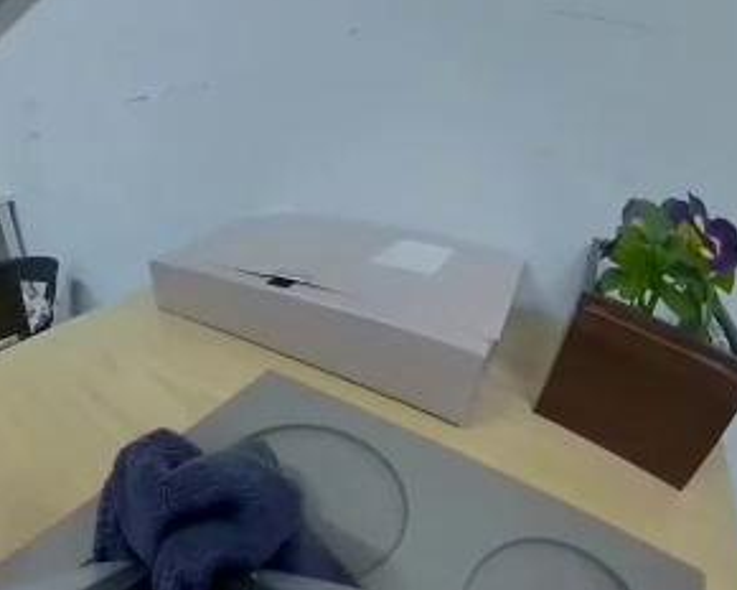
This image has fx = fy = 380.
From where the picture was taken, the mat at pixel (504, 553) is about 5 in away.
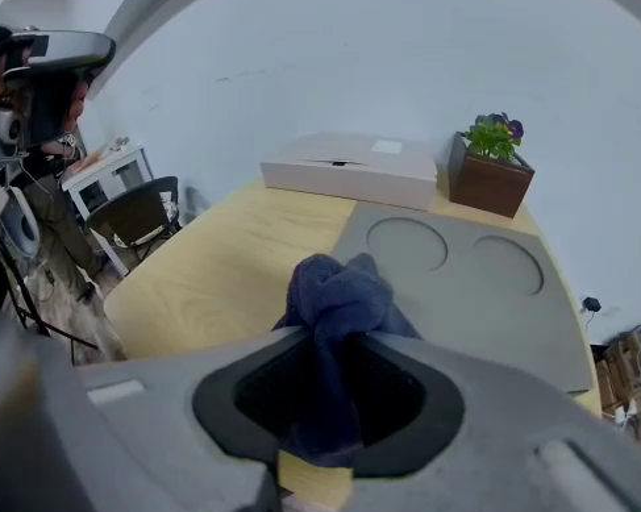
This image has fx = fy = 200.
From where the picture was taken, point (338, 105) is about 17 in away.
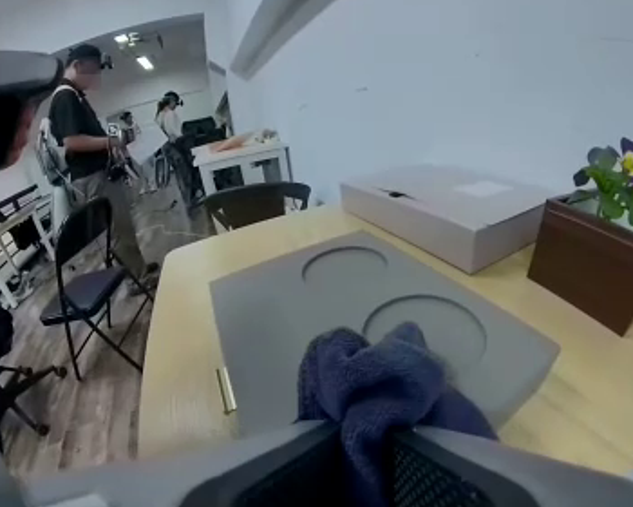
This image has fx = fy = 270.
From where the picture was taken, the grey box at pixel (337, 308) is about 8 in away.
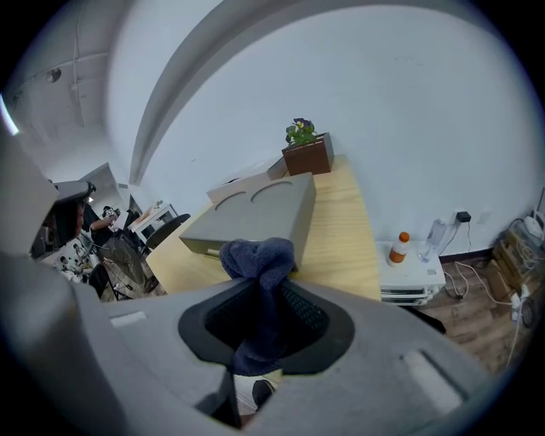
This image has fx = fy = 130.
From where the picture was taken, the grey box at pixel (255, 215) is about 7 in away.
